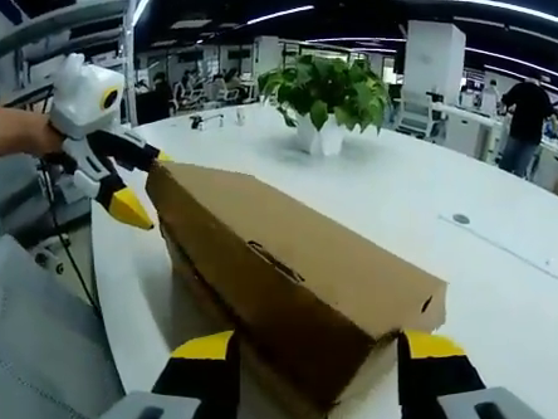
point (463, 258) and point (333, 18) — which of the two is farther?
point (333, 18)

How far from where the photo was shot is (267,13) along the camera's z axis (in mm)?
4901

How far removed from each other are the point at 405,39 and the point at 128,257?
6.538 meters

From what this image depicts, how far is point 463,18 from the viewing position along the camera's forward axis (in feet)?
10.364

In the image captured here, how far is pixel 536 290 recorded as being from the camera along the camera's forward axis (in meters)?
0.251

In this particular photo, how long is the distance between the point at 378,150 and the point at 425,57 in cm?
521.9

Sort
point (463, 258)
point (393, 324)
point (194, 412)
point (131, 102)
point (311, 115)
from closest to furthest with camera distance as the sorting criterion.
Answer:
point (194, 412), point (393, 324), point (463, 258), point (311, 115), point (131, 102)

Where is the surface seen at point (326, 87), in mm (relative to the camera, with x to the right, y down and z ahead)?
(113, -315, 623)

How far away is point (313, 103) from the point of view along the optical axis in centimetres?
60.3

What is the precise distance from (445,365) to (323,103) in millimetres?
629

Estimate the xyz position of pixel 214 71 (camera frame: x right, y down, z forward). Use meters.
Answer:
(-1.786, -3.581, 6.112)

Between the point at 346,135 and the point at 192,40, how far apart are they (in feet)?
22.002

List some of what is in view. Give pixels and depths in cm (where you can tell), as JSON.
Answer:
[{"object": "plant", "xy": [328, 92], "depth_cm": 62.9}, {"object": "table", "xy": [542, 300]}]

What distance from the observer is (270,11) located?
15.892ft

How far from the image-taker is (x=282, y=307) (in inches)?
4.77

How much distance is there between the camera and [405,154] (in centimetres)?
80.0

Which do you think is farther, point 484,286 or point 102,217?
point 102,217

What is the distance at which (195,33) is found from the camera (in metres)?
5.543
